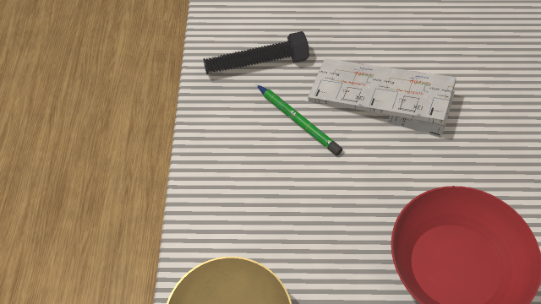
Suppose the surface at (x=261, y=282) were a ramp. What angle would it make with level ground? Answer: Approx. 57 degrees
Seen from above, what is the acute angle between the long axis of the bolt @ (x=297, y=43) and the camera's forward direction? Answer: Approx. 76 degrees
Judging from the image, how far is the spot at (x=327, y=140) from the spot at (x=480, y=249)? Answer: Approx. 0.18 m
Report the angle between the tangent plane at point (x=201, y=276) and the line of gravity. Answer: Approx. 27 degrees
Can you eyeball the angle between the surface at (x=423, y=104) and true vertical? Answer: Approx. 79 degrees
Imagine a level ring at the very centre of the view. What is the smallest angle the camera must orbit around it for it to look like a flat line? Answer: Approx. 58 degrees
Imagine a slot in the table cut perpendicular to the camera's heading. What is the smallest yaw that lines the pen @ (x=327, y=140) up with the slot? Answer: Approx. 46 degrees
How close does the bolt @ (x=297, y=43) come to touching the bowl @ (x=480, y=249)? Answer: Approx. 0.22 m
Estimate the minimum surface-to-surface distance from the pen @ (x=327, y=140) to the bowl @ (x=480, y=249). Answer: Approx. 0.10 m
